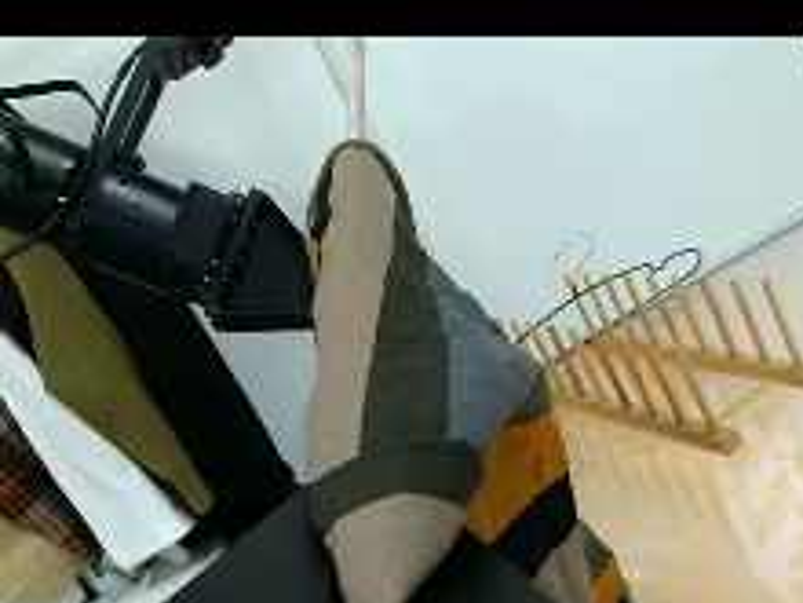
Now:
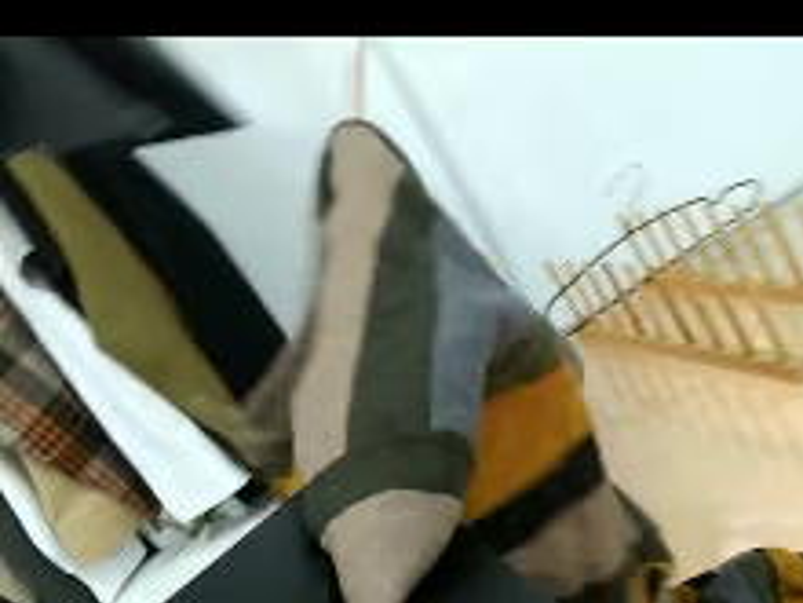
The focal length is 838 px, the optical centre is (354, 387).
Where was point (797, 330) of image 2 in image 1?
[725, 400]
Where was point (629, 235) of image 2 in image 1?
[576, 298]
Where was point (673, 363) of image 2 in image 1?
[610, 426]
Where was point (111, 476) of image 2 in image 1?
[53, 521]
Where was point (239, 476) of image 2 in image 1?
[183, 524]
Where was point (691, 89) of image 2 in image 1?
[633, 162]
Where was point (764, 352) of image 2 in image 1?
[694, 421]
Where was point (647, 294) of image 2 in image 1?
[588, 356]
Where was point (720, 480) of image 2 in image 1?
[649, 547]
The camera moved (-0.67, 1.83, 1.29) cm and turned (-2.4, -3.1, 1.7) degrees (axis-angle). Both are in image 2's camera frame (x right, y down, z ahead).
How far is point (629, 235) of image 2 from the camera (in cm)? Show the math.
Same point in image 1: (576, 298)
Lens distortion: small
Corrected for the turn = (576, 298) rotated by (2.4, 3.1, -1.7) degrees = (623, 253)
Disparity in y = 253 - 235 = 18 px
Pixels from centre = 253 - 387 = -134 px
Depth = (focal length * move down - pixels from centre * move ahead) / disparity = (838 * 1.83 - (-134) * 1.29) / 18 = (1533.54 - (-172.86)) / 18 = 1706.4 / 18 = 94.8 cm
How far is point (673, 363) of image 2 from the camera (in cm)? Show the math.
Same point in image 1: (610, 426)
Lens distortion: small
Corrected for the turn = (610, 426) rotated by (2.4, 3.1, -1.7) degrees = (661, 383)
Disparity in y = 383 - 363 = 20 px
Pixels from centre = 383 - 387 = -4 px
Depth = (focal length * move down - pixels from centre * move ahead) / disparity = (838 * 1.83 - (-4) * 1.29) / 20 = (1533.54 - (-5.16)) / 20 = 1538.7 / 20 = 76.9 cm
